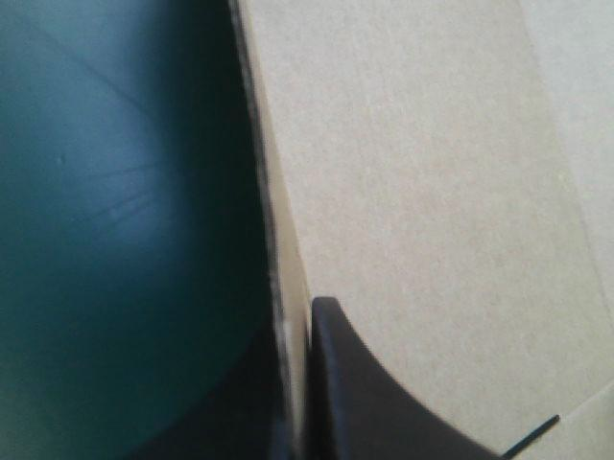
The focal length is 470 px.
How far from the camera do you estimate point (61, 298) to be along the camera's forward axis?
0.18 meters

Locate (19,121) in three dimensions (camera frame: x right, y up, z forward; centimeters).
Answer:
(-11.0, 3.3, 18.6)

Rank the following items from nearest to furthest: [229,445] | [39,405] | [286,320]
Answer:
1. [229,445]
2. [286,320]
3. [39,405]

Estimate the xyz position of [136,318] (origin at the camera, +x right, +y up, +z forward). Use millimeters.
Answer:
(-66, -45, 190)

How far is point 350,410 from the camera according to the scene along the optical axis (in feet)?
0.23

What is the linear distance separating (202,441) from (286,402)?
0.02 m

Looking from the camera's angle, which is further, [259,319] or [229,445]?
[259,319]

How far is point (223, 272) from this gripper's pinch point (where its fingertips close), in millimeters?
89

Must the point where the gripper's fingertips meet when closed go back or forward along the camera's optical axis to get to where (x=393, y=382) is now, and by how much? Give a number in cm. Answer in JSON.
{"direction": "back", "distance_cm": 4.1}

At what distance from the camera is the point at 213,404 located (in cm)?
7.2

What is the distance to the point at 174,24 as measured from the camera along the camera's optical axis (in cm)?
20.7

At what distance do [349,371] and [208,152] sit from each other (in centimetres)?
14.2

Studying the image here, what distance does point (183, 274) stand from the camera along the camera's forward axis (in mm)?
196

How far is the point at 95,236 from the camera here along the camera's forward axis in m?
0.19

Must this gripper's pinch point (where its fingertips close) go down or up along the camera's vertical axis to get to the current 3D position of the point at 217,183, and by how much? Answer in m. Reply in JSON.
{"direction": "up", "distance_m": 0.041}

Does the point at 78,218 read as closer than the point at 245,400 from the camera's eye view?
No

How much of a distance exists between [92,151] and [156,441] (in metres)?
0.15

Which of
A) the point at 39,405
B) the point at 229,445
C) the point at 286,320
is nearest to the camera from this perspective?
the point at 229,445

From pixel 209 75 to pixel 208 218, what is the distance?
63 mm

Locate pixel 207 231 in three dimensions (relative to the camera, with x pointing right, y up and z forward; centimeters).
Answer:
(-4.1, -1.1, 20.1)

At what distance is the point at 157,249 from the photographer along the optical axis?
0.20m

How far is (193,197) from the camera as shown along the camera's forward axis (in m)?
0.20

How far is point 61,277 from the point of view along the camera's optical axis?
0.18 metres

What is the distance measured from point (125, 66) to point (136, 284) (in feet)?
0.30

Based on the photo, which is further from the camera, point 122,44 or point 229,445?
point 122,44

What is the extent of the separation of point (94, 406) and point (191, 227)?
7.7cm

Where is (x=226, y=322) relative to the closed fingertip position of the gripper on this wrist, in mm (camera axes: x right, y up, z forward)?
(-34, -17, 79)
